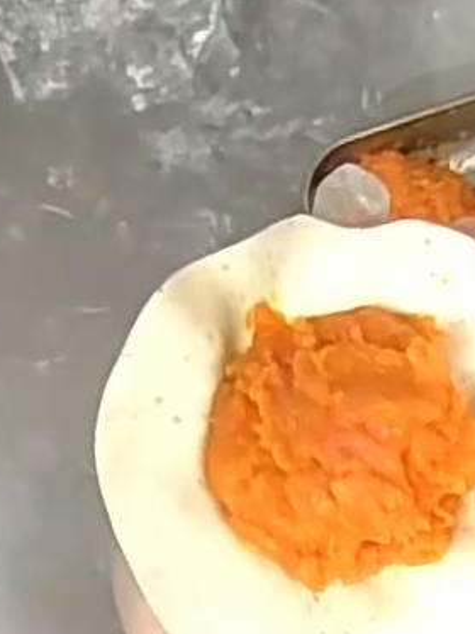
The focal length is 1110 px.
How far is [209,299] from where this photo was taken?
0.30m

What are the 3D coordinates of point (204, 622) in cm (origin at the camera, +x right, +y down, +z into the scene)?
(-0.8, 7.4, 26.3)

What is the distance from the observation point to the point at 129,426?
0.905ft

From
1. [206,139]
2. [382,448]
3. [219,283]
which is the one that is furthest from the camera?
[206,139]

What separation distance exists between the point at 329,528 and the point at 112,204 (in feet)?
1.20

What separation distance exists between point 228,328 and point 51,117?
0.35 metres

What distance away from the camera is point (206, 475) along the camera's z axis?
0.27 m

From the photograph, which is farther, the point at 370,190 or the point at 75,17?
the point at 75,17

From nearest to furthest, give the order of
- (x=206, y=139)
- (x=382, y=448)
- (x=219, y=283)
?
(x=382, y=448) < (x=219, y=283) < (x=206, y=139)

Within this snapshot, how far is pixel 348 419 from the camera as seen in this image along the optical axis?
259mm

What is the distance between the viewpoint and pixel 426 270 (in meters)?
0.28

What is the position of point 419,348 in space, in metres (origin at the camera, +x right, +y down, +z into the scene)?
(0.044, 0.008, 0.269)

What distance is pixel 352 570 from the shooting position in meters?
0.27

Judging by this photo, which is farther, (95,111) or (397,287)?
(95,111)

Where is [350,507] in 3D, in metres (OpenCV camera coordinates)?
(0.026, 0.045, 0.257)

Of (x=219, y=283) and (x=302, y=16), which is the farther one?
(x=302, y=16)

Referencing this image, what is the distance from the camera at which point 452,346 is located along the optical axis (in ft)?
0.93

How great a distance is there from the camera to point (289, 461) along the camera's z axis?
0.862 feet

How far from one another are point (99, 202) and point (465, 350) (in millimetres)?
349

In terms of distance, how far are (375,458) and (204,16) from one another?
41.5 cm

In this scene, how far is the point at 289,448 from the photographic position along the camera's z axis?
0.27 meters

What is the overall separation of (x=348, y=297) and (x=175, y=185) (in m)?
0.34

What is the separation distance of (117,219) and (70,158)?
0.04 m
